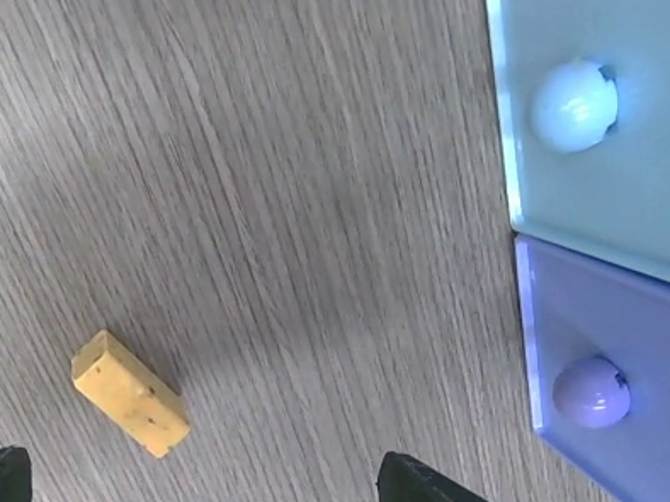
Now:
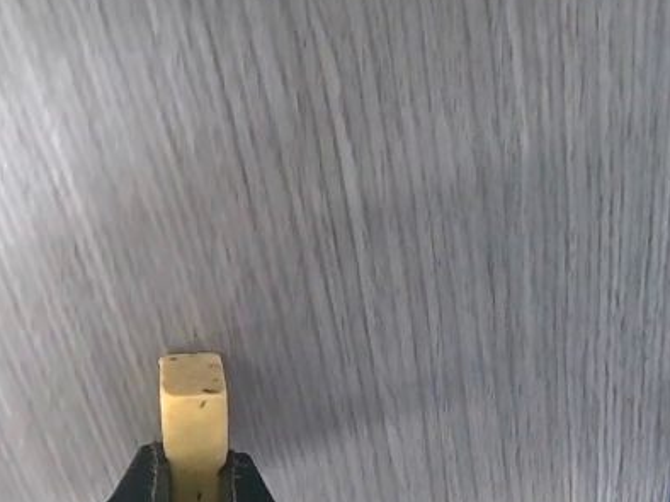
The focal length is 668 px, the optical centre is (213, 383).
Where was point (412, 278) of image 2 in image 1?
[280, 228]
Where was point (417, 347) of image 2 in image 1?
[294, 284]
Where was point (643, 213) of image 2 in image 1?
[450, 160]
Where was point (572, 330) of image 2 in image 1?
[415, 259]
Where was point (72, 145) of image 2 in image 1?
[2, 150]
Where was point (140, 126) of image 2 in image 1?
[52, 131]
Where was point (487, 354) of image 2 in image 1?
[351, 285]
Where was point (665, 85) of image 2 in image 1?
[444, 63]
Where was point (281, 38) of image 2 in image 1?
[148, 55]
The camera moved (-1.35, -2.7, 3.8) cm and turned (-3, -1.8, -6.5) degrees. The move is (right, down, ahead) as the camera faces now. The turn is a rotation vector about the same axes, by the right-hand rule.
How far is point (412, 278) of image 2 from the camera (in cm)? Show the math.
In image 1: (280, 228)
Lens distortion: small
With the camera's turn undone = (280, 228) rotated by (3, 1.8, 6.5) degrees = (322, 200)
Disparity in x = 322 - 412 = -90 px
Pixels from centre = 322 - 213 = 109 px
Depth = (focal length × move right - pixels from centre × move ahead) / disparity = (668 × (-1.35) - 109 × 3.8) / (-90) = (-901.8 - 414.2) / (-90) = -1316 / (-90) = 14.6 cm
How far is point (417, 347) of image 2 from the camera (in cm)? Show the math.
In image 1: (294, 284)
Lens distortion: small
With the camera's turn undone = (294, 284) rotated by (3, 1.8, 6.5) degrees = (329, 259)
Disparity in x = 329 - 417 = -88 px
Pixels from centre = 329 - 213 = 116 px
Depth = (focal length × move right - pixels from centre × move ahead) / disparity = (668 × (-1.35) - 116 × 3.8) / (-88) = (-901.8 - 440.8) / (-88) = -1342.6 / (-88) = 15.3 cm
